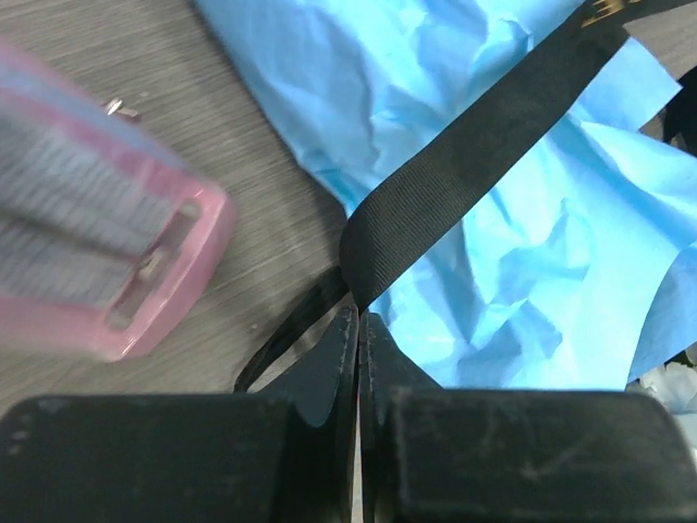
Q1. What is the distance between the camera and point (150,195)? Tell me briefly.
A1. The camera sees point (150,195) at a depth of 0.149 m.

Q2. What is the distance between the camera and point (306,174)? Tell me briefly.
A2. The camera sees point (306,174) at a depth of 0.262 m.

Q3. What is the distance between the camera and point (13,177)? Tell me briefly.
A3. The camera sees point (13,177) at a depth of 0.083 m.

